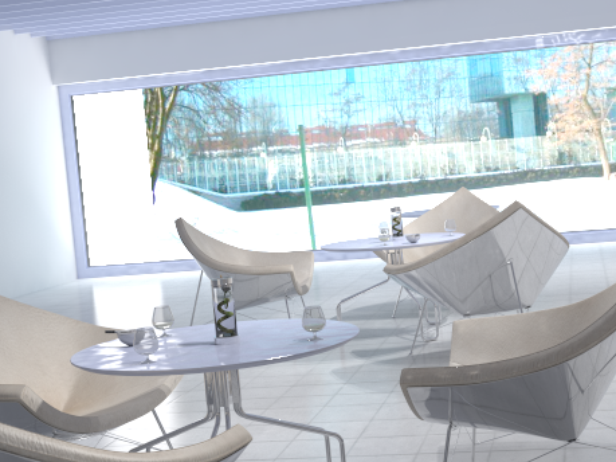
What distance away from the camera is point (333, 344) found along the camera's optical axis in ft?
10.5

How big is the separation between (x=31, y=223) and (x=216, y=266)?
17.8 ft

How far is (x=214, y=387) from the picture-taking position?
3.39 meters

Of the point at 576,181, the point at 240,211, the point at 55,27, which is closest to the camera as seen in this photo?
the point at 55,27

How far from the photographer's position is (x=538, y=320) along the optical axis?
3.77 meters

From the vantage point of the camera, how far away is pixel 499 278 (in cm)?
564

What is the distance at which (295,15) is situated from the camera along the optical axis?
11.6 meters

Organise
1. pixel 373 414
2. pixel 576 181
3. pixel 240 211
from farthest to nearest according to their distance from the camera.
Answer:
pixel 240 211 > pixel 576 181 > pixel 373 414

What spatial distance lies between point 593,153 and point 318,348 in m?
10.2

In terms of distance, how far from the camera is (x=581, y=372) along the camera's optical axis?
3030 mm

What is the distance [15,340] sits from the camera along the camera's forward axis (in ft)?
13.5

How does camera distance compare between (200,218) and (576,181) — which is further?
(200,218)

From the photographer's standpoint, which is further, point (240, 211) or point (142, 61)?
point (240, 211)

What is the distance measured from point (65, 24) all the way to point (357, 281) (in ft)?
12.9

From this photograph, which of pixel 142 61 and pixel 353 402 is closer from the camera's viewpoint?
pixel 353 402

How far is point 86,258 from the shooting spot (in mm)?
12428

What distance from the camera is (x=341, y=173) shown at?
1342 centimetres

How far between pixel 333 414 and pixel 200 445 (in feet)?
7.89

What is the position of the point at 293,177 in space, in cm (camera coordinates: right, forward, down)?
(-17, 1354, -60)

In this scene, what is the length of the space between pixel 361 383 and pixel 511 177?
7.97 m

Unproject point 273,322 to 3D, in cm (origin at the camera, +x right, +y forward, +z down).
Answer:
(-11, 372, 29)

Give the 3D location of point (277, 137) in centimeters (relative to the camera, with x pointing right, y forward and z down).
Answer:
(-35, 1355, -106)

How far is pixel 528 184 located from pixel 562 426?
10.0m
